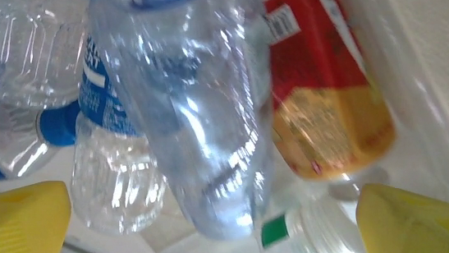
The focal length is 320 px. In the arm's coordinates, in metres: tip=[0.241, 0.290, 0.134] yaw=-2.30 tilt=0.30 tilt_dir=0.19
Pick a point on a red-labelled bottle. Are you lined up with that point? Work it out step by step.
Red-labelled bottle: at (318, 92)
Where the gripper would land: (244, 120)
Error right in the image ≈ 0.031 m
Error up in the image ≈ 0.017 m
Image right, in the arm's axes = (cos(yaw), sin(yaw)) = (cos(-2.30), sin(-2.30)) = (-0.666, -0.746)
Image up, in the arm's axes = (-sin(yaw), cos(yaw)) = (0.746, -0.666)
Move = error right * image right + error up * image up = 0.031 * (-0.666, -0.746) + 0.017 * (0.746, -0.666) = (-0.008, -0.034) m
Goal = tip + move = (0.241, 0.290) + (-0.008, -0.034) = (0.233, 0.256) m
Distance to move = sqrt((-0.008)^2 + (-0.034)^2) = 0.035 m
Lined up (within 0.02 m)? 0.035 >= 0.02, so no
